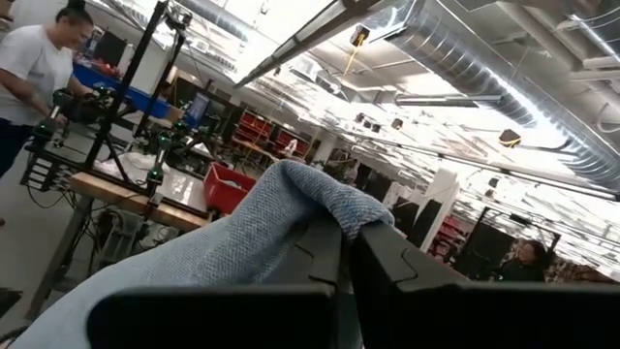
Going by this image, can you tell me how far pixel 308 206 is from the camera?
9.9cm

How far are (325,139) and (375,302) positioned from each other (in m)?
5.166

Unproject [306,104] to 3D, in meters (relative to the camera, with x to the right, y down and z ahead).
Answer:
(-0.026, -1.157, 5.182)

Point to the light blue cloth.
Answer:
(241, 241)

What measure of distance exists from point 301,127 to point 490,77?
291.5 centimetres

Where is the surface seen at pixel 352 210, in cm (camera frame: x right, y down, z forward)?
(1.2, 1.0, 8.9)

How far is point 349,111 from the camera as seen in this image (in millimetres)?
5269

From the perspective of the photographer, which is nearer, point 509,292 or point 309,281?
point 509,292

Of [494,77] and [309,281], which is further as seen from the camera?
[494,77]

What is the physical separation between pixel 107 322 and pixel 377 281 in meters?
0.054

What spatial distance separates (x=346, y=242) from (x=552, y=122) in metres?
3.896

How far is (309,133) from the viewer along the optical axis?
5.167 m

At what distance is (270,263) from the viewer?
9.5 cm

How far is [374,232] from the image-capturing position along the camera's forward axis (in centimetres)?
8.3

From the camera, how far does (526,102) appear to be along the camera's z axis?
298.0cm

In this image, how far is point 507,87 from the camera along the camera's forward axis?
2893 millimetres

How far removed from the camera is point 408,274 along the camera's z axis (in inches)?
2.45

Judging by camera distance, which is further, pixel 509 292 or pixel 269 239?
pixel 269 239
